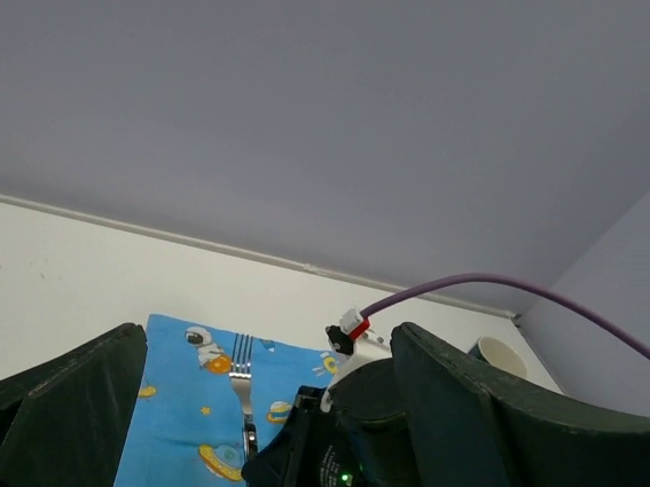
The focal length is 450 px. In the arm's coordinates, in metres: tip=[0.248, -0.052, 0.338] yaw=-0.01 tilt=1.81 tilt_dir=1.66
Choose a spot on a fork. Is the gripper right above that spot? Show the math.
Fork: pixel (241, 377)
Where the gripper would land: below the image
Gap right in the image: about 0.077 m
Gap up in the image: about 0.274 m
Image right, in the arm's axes = (cos(yaw), sin(yaw)) = (cos(-0.01), sin(-0.01)) = (1.000, -0.010)
Image up, in the arm's axes = (-sin(yaw), cos(yaw)) = (0.010, 1.000)
Move = gap right * image right + gap up * image up = 0.077 * (1.000, -0.010) + 0.274 * (0.010, 1.000) = (0.080, 0.273) m
New position = tip + move = (0.248, -0.052) + (0.080, 0.273) = (0.328, 0.221) m
Distance to move = sqrt(0.080^2 + 0.273^2) = 0.284 m
Lined up (within 0.02 m)? 0.284 >= 0.02, so no
